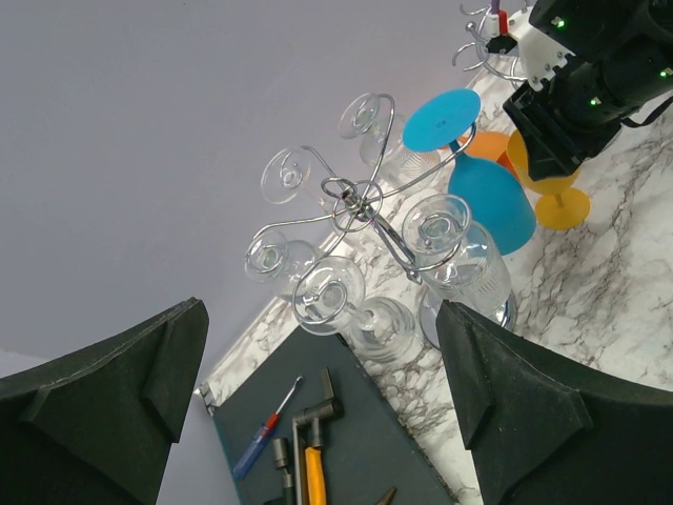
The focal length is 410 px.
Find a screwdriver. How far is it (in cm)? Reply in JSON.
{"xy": [263, 436], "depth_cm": 67.1}
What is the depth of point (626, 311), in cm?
51.8
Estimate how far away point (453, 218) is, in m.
0.32
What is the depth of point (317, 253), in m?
0.44
